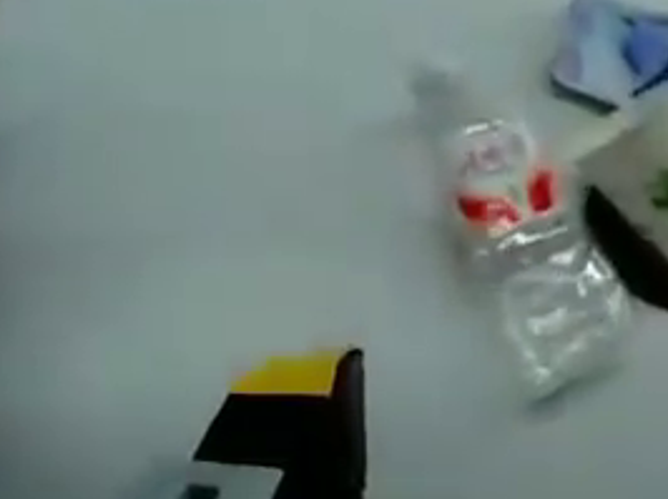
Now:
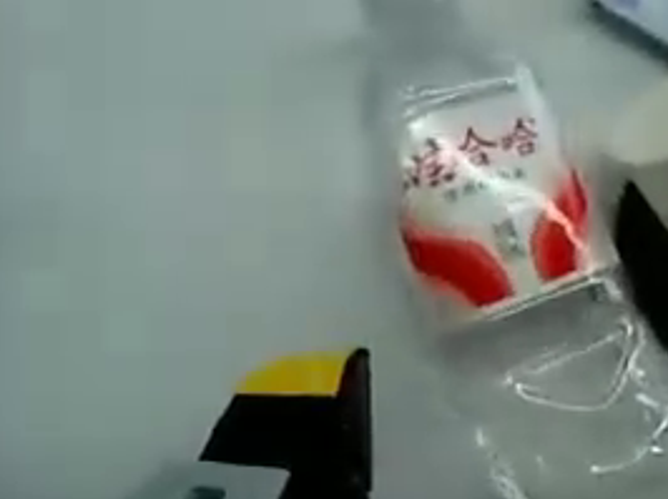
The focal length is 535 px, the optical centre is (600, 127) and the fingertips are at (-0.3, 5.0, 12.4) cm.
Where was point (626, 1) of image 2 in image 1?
[573, 76]
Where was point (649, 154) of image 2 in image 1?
[582, 151]
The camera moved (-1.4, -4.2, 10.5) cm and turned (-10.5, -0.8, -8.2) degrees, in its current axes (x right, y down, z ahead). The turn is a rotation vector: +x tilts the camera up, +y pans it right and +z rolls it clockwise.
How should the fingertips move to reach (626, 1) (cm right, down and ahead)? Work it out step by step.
Same point in image 1: (573, 76)
Lens distortion: small
Without the rotation = (573, 76) rotated by (10.5, 0.8, 8.2) degrees = (595, -28)
Disparity in x = 595 - 626 = -31 px
Pixels from centre = 595 - 600 = -5 px
Depth = (focal length * move right - pixels from centre * move ahead) / disparity = (535 * (-1.4) - (-5) * 10.5) / (-31) = (-749 - (-52.5)) / (-31) = -696.5 / (-31) = 22.5 cm
Right of the camera = (x - centre x) * depth / focal length = (626 - 600) * 22.5 / 535 = 1.1 cm
Down from the camera = (y - centre y) * depth / focal length = (1 - 127) * 22.5 / 535 = -5.3 cm
Offset = (right, down, depth) - fingertips = (1.1, -5.3, 22.5) - (-0.3, 5.0, 12.4) = (1.4, -10.3, 10.1) cm
Between the fingers? no
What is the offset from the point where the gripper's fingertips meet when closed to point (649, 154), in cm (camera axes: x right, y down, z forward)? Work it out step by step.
Same point in image 1: (582, 151)
Lens distortion: small
Without the rotation = (582, 151) rotated by (10.5, 0.8, 8.2) degrees = (593, 50)
Disparity in y = 50 - 154 = -104 px
Pixels from centre = 50 - 127 = -77 px
Depth = (focal length * move down - pixels from centre * move ahead) / disparity = (535 * (-4.2) - (-77) * 10.5) / (-104) = (-2247 - (-808.5)) / (-104) = -1438.5 / (-104) = 13.8 cm
Right of the camera = (x - centre x) * depth / focal length = (649 - 600) * 13.8 / 535 = 1.3 cm
Down from the camera = (y - centre y) * depth / focal length = (154 - 127) * 13.8 / 535 = 0.7 cm
Offset = (right, down, depth) - fingertips = (1.3, 0.7, 13.8) - (-0.3, 5.0, 12.4) = (1.6, -4.3, 1.4) cm
Between the fingers? no
